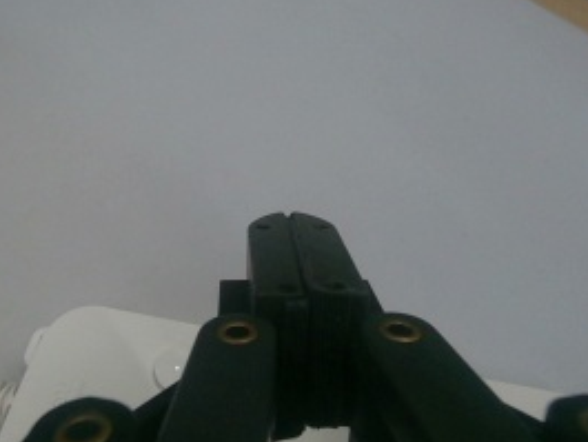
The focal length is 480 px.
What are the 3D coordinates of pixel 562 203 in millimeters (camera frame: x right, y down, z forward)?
(143, -10, 278)

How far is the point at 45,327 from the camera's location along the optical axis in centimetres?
17.9

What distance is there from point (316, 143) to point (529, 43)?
20.6 cm

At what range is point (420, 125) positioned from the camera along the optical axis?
29.4cm

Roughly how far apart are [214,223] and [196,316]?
0.05 meters

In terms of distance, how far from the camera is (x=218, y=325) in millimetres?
71

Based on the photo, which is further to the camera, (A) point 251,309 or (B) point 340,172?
(B) point 340,172

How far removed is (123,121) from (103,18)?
95mm

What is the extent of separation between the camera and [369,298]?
7.8 centimetres

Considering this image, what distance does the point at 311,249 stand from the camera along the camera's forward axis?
0.294 ft

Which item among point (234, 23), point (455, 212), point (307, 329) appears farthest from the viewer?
point (234, 23)

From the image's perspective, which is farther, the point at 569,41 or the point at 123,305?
the point at 569,41

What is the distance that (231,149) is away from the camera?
0.25m

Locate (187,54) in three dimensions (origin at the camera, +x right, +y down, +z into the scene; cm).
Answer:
(-6.6, -10.3, 29.2)

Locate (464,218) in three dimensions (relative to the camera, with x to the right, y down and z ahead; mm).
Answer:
(86, -1, 257)

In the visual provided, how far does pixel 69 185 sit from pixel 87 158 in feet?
0.06

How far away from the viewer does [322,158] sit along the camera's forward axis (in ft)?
0.86

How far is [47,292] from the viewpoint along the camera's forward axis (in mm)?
188

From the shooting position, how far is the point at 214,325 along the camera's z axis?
0.233 feet

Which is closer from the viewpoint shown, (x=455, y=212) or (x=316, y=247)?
(x=316, y=247)

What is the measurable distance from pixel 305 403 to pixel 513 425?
0.03 m

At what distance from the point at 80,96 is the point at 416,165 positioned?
18.8 centimetres

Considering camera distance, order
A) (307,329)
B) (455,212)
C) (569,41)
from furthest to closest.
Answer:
(569,41), (455,212), (307,329)
